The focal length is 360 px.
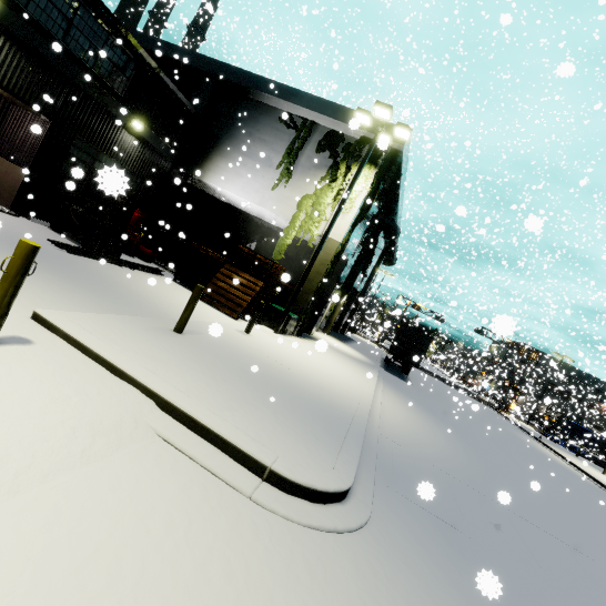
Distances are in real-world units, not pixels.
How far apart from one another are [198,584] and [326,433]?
396 cm

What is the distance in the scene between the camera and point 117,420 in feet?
13.4

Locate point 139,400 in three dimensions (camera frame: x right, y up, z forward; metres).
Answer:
(-2.15, -1.27, 4.69)

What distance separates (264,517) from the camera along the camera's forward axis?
151 inches

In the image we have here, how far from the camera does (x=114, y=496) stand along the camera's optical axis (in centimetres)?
315

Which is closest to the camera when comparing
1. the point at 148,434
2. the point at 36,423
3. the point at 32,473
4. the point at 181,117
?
the point at 32,473

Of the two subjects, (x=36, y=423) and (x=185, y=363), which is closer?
(x=36, y=423)

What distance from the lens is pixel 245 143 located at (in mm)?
18672

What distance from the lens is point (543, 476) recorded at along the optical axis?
602 inches

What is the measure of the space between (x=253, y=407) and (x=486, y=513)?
560cm

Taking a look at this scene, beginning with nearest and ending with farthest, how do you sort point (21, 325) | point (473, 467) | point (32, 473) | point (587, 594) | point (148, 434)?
point (32, 473) < point (148, 434) < point (21, 325) < point (587, 594) < point (473, 467)

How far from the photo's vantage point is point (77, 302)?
7.16m

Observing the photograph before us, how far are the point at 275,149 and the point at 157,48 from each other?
8770mm

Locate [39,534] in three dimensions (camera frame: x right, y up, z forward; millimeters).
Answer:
(-1856, -1630, 2525)

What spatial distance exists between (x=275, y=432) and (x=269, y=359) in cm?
452

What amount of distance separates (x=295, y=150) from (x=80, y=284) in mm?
12845

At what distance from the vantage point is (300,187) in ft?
58.3

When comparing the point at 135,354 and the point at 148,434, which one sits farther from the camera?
the point at 135,354

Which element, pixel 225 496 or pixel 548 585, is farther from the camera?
pixel 548 585

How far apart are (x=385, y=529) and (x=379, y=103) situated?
13.9m

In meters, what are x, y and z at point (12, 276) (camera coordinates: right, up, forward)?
(-3.34, 0.30, 4.14)

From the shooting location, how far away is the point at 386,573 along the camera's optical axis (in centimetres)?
396

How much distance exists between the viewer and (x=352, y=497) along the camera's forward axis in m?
5.07
